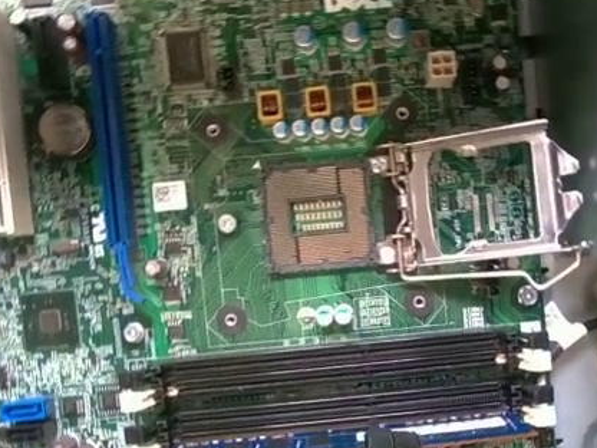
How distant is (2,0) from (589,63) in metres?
0.223

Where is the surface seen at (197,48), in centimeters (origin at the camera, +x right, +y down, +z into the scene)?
(-3.9, -6.9, 23.4)

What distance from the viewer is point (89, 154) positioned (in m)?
0.235

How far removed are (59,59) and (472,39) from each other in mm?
162

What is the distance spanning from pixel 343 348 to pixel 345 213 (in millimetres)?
53

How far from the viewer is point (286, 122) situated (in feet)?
0.753

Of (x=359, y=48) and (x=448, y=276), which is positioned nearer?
(x=448, y=276)

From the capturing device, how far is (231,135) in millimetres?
232

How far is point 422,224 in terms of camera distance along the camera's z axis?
215 mm

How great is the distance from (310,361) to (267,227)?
0.180 feet

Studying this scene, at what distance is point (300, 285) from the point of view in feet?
0.740

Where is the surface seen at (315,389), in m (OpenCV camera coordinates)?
(0.007, 0.065, 0.219)

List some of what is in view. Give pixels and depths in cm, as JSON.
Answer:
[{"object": "open silver processor socket", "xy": [482, 204], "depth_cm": 22.2}, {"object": "ram", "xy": [322, 444], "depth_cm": 20.1}]

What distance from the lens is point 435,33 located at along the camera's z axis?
0.746 ft

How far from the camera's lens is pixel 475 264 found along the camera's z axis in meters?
0.217

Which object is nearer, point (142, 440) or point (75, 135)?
point (142, 440)

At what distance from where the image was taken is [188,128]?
0.234 metres
